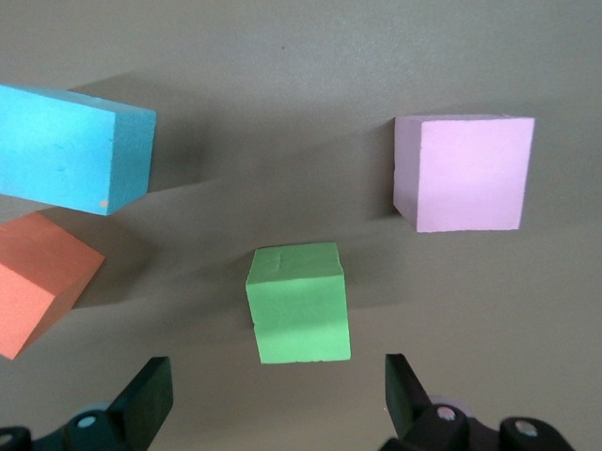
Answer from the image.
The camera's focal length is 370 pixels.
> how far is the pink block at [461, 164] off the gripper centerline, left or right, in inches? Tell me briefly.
About 3.8 inches to the right, I think.
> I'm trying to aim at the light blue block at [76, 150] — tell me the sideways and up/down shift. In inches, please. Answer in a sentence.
Jog 4.3 inches to the left and 3.8 inches up.
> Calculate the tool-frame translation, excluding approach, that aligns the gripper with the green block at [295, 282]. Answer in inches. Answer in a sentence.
In the end effector's frame, pointing the fingers straight at the green block at [295, 282] calls for a shift of 0.3 inches to the right and 0.8 inches up.
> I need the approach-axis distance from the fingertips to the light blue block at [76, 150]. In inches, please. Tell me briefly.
About 1.7 inches, forward only.
